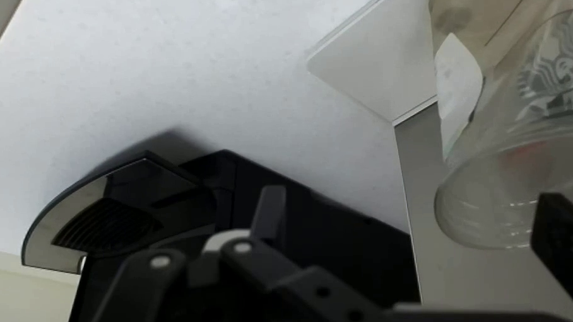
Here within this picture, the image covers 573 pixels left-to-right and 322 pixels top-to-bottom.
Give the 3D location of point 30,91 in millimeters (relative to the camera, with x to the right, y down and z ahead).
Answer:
(-193, -53, 368)

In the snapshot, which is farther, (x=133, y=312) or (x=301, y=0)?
(x=301, y=0)

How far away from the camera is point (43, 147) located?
0.426 m

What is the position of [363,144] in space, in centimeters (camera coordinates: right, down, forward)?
(7.1, -1.5, 42.0)

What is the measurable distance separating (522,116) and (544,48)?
0.103ft

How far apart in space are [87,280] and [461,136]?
1.457 ft

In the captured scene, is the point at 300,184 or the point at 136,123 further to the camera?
the point at 300,184

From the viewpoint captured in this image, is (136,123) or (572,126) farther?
(136,123)

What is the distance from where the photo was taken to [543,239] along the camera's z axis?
14.7 cm

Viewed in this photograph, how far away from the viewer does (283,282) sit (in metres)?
0.095

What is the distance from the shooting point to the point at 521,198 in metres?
0.207

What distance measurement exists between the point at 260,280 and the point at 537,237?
104mm

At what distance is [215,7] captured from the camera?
302 mm

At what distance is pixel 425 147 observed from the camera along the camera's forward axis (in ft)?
1.065

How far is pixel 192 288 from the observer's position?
0.111 m

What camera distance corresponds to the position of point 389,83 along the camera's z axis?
32.2cm

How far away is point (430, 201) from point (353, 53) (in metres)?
0.111
